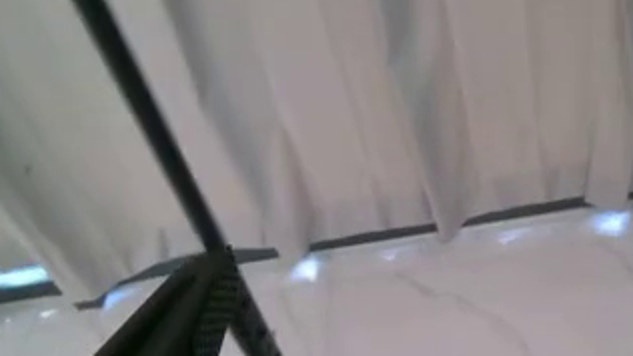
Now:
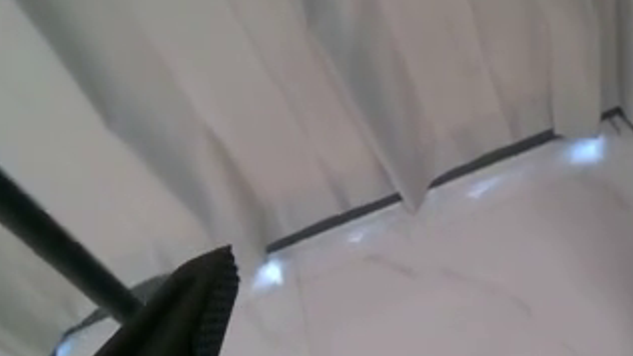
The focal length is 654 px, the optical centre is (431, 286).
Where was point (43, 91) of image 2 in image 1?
[161, 69]
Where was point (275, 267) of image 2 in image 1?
[312, 264]
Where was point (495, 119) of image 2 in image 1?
[535, 177]
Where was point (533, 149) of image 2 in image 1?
[564, 211]
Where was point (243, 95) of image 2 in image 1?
[322, 109]
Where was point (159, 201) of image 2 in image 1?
[229, 183]
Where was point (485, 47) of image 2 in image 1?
[538, 113]
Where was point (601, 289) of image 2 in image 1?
[594, 342]
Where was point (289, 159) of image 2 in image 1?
[347, 172]
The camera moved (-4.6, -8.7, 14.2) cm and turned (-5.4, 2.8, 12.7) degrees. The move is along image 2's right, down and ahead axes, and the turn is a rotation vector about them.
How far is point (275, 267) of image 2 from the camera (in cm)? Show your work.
Same point in image 1: (312, 264)
Lens distortion: small
Corrected for the turn = (312, 264) rotated by (5.4, -2.8, -12.7) degrees = (269, 233)
Parallax in y = 233 - 267 = -34 px
Pixels from centre = 233 - 286 = -53 px
Depth = (focal length * move down - pixels from centre * move ahead) / parallax = (654 * (-8.7) - (-53) * 14.2) / (-34) = (-5689.8 - (-752.6)) / (-34) = -4937.2 / (-34) = 145.2 cm
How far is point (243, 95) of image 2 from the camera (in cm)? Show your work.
Same point in image 1: (322, 109)
Lens distortion: small
Corrected for the turn = (322, 109) rotated by (5.4, -2.8, -12.7) degrees = (241, 73)
Parallax in y = 73 - 95 = -22 px
Pixels from centre = 73 - 286 = -213 px
Depth = (focal length * move down - pixels from centre * move ahead) / parallax = (654 * (-8.7) - (-213) * 14.2) / (-22) = (-5689.8 - (-3024.6)) / (-22) = -2665.2 / (-22) = 121.1 cm
